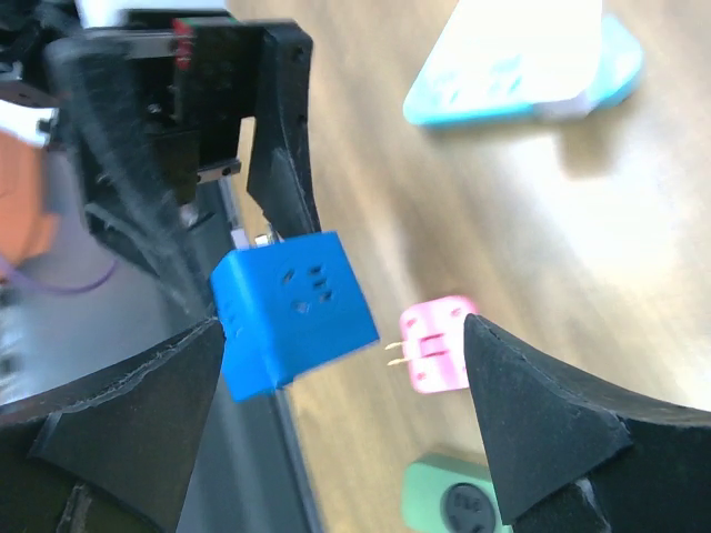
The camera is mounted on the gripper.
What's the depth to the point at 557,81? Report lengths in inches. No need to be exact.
It's about 9 inches away.

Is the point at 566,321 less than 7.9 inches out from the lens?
nope

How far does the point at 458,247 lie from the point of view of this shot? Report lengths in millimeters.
That's 339 millimeters.

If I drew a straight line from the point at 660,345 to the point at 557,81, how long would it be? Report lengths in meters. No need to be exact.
Best guess: 0.17 meters.

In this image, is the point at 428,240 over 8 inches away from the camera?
yep

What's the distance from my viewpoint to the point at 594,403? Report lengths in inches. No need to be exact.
Estimated at 3 inches.

